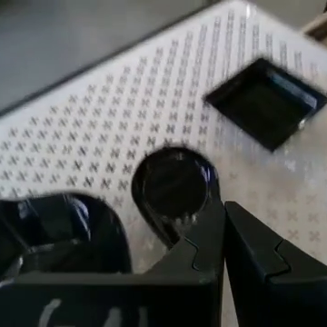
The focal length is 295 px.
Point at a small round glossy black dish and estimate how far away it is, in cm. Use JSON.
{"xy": [171, 184], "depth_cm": 17.0}
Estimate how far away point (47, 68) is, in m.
1.760
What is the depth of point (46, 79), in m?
1.713
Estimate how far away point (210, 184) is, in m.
0.170
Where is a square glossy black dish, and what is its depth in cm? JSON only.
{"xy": [269, 98], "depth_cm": 20.5}
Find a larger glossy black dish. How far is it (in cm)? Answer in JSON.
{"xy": [36, 241], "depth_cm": 15.6}
